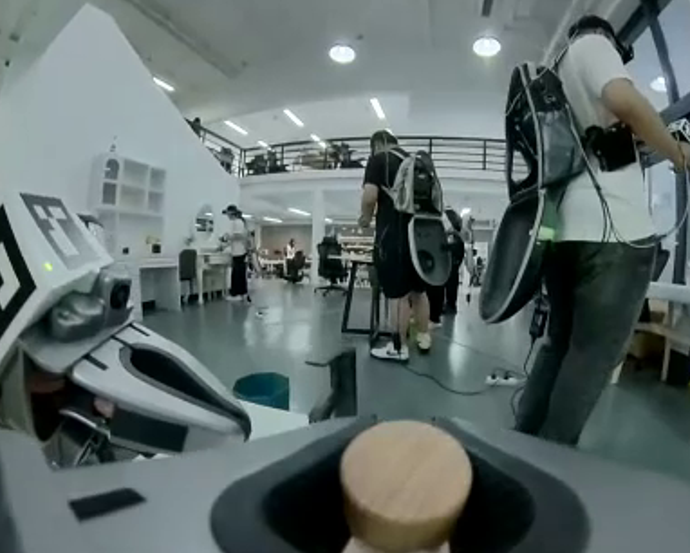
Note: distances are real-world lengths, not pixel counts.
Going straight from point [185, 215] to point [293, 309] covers 232 centimeters.
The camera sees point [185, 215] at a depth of 419 centimeters.
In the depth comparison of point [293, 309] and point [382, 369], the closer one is point [382, 369].
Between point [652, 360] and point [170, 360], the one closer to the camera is point [170, 360].
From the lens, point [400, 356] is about 211 centimeters away.
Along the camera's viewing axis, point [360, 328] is 286 centimeters out.
